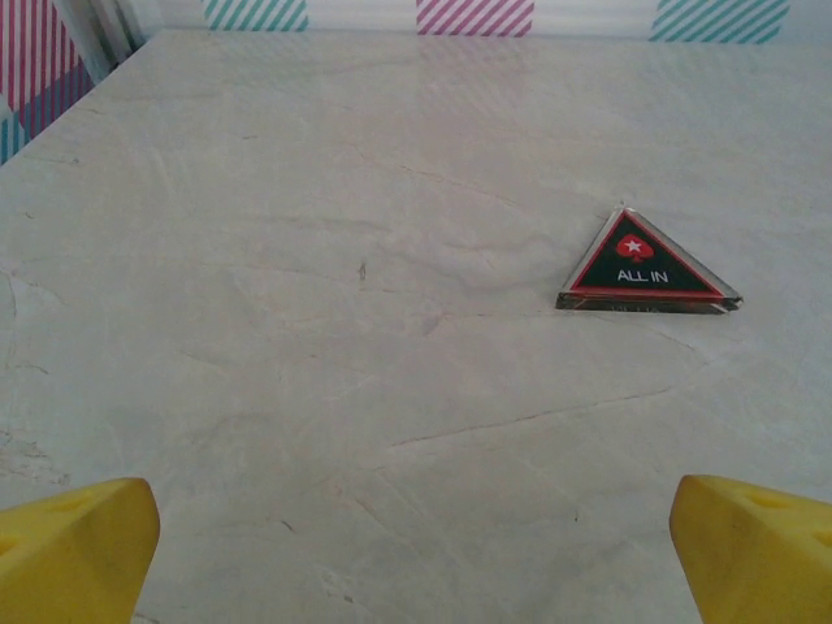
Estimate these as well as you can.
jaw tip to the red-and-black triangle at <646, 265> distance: 15.9 cm.
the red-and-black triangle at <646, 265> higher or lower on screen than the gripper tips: Higher.
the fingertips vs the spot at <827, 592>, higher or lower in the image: Higher.
